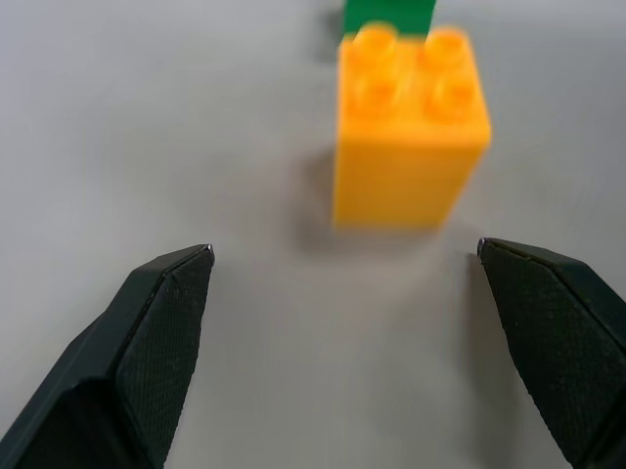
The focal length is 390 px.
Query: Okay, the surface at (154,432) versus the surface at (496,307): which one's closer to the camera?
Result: The surface at (154,432).
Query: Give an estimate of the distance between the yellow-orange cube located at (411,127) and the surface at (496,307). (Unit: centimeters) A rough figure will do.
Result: 5cm.
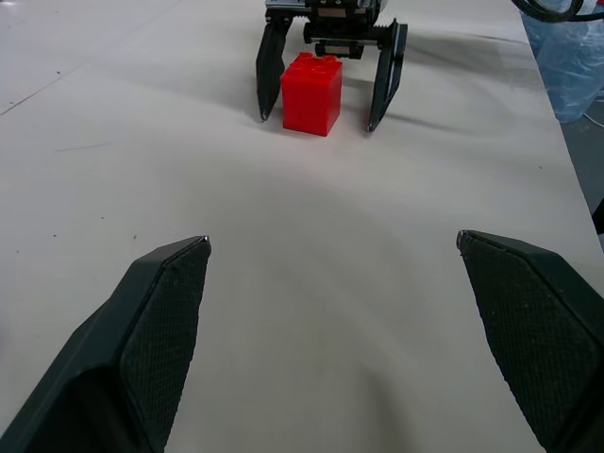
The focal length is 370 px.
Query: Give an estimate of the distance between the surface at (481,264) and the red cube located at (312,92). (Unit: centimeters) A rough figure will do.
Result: 16cm.
